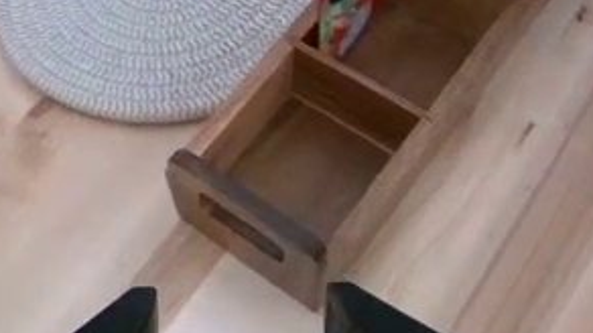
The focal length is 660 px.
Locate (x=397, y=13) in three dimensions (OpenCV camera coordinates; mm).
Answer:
(49, -77, 351)

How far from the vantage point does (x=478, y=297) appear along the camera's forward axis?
0.295 meters

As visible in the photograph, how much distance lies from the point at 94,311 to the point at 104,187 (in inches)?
2.44

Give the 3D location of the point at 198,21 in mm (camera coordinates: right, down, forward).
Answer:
(-53, -77, 350)

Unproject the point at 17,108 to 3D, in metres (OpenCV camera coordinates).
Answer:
(-0.147, -0.031, 0.332)

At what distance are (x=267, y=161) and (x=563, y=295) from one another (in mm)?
139

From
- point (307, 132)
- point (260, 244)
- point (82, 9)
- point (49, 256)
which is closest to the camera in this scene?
point (260, 244)

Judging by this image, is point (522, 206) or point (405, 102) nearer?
point (405, 102)

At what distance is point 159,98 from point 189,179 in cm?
8.9

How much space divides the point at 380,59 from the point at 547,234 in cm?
11.1

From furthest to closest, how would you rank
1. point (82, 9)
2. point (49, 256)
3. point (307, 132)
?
point (82, 9)
point (307, 132)
point (49, 256)

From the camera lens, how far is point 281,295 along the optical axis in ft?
0.958

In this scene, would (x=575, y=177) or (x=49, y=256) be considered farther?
(x=575, y=177)

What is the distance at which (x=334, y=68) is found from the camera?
0.291m

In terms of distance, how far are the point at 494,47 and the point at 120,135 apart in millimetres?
176

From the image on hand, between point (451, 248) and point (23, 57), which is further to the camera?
point (23, 57)

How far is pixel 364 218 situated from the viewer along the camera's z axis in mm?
259

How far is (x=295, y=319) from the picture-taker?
28.8cm

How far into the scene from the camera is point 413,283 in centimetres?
29.7

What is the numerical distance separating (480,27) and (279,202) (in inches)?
5.05

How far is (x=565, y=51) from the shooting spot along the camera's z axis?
0.353m

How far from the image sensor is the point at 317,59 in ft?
0.960

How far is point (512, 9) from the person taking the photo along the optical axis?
30.4cm
